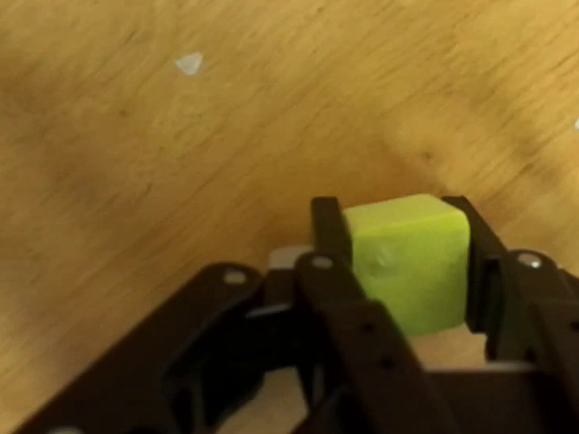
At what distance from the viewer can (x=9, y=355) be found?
19.6 centimetres

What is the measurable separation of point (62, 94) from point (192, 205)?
2.10 inches

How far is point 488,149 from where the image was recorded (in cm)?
19.1

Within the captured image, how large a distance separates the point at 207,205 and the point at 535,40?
0.391 feet

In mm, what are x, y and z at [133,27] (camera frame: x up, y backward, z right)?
(59, -180, -49)

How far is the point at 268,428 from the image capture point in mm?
204

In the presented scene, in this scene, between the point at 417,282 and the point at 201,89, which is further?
the point at 201,89

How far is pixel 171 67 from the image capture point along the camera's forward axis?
183 mm

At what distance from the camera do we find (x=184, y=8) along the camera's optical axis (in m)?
0.180

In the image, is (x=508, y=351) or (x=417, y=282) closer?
(x=508, y=351)

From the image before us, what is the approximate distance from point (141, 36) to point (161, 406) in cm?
12.9

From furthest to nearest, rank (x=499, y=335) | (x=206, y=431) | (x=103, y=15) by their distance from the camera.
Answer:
(x=103, y=15), (x=499, y=335), (x=206, y=431)

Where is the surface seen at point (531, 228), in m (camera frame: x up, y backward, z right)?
(-0.004, -0.196, 0.081)

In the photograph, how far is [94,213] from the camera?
189 millimetres

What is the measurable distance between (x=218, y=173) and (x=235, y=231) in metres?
0.020

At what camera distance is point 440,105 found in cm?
18.8

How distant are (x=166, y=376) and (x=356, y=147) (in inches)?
4.56

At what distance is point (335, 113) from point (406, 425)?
0.421ft

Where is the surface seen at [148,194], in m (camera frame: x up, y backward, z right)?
(0.007, -0.189, -0.046)

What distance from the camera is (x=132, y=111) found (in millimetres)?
184

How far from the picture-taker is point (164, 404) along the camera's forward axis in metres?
0.088

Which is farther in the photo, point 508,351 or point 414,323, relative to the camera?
point 414,323

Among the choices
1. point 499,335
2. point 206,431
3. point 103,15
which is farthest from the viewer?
point 103,15
